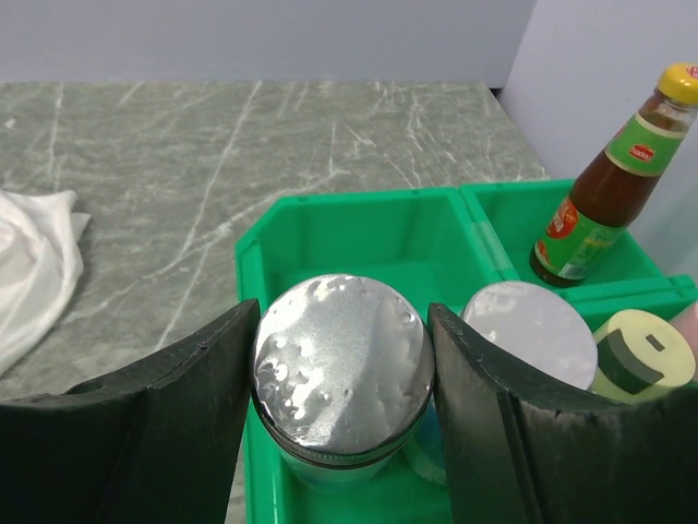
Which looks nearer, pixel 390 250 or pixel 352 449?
pixel 352 449

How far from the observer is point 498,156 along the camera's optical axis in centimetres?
51.6

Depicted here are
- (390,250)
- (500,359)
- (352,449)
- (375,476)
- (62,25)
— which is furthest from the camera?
(62,25)

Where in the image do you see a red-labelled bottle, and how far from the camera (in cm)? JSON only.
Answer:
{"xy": [594, 209], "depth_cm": 32.4}

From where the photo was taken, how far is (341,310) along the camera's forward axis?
0.134 m

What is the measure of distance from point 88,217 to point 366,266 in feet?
0.845

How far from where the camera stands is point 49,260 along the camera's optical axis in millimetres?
338

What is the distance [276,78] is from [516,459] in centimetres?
59.6

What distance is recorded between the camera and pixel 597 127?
0.465 meters

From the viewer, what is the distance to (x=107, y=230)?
0.384 metres

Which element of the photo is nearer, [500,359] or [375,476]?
[500,359]

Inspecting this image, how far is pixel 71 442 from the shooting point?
5.4 centimetres

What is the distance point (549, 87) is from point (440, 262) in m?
0.330

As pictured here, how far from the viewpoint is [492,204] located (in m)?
0.358

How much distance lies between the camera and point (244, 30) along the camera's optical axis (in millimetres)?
525

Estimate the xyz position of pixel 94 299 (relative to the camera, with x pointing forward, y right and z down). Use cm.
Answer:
(33.8, -21.0, 3.2)

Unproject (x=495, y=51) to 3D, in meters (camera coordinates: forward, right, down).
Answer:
(0.598, 0.194, -0.292)

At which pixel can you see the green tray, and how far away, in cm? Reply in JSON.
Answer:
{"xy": [339, 199], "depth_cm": 32.5}

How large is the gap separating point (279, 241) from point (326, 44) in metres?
0.342
